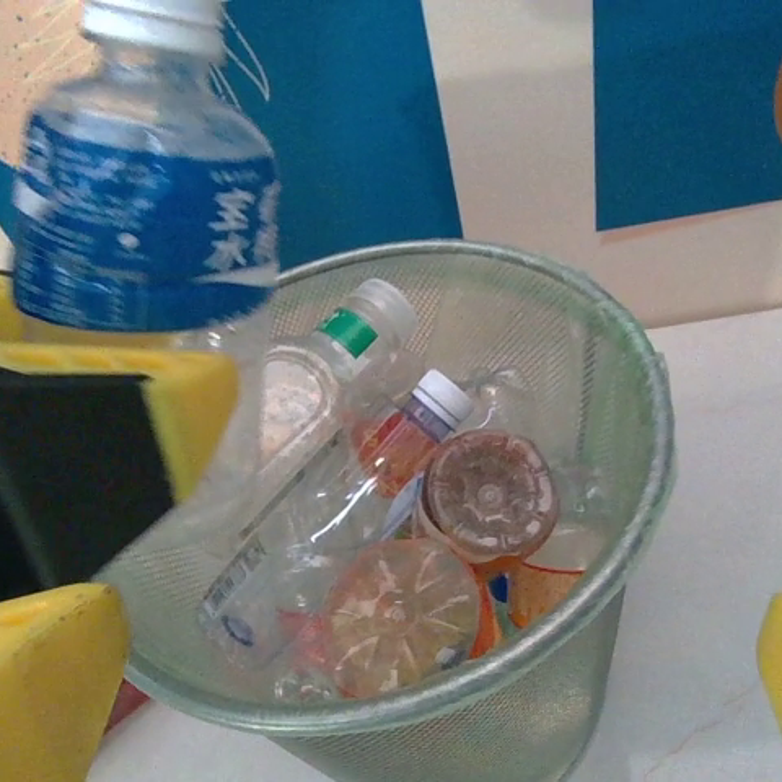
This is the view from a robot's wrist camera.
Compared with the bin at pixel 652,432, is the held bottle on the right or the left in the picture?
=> left
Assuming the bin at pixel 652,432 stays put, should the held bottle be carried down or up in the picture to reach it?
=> down
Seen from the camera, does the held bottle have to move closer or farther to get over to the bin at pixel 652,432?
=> farther
